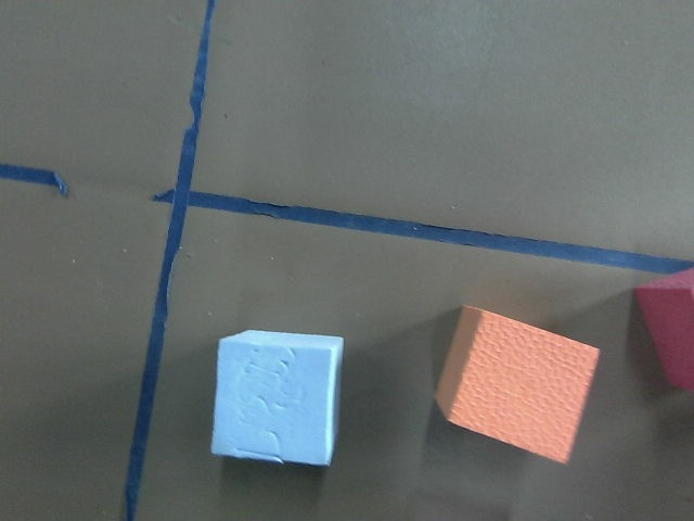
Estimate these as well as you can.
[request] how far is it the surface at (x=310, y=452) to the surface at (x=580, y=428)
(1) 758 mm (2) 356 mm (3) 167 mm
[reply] 3
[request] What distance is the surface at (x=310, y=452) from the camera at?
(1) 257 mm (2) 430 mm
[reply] 1
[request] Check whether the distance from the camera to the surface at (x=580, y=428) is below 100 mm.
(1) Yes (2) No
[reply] 2
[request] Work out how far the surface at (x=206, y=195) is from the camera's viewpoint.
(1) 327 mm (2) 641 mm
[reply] 1
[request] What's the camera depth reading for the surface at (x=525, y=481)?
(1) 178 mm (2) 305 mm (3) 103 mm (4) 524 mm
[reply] 2
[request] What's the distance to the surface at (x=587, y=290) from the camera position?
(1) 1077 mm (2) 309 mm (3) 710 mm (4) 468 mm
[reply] 2
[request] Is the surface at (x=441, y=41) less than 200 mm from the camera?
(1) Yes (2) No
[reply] 2
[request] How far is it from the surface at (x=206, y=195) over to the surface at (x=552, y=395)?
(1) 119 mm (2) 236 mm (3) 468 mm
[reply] 2
